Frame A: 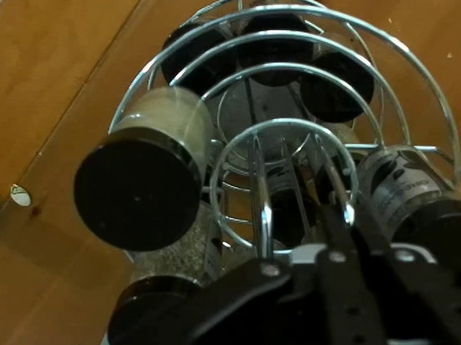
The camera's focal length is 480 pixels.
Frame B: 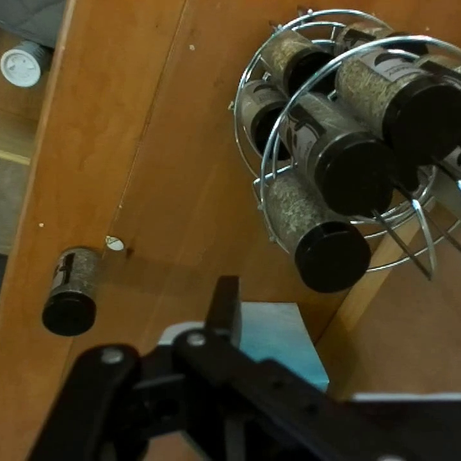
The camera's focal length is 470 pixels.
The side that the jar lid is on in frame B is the right.
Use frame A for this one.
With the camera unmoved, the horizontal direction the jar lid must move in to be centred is right.
